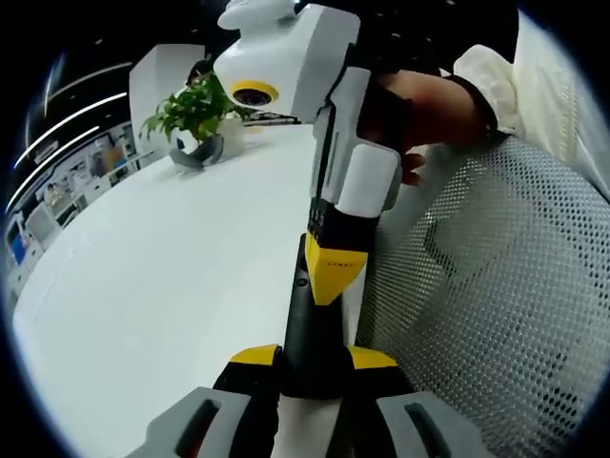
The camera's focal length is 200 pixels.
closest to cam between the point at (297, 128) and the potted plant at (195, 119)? potted plant at (195, 119)
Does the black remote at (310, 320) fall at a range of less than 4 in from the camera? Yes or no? no
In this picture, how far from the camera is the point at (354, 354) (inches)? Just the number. 3.5
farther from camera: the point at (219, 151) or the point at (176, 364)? point at (219, 151)
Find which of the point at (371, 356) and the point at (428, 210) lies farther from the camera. point at (428, 210)
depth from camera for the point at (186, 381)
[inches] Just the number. 3.8
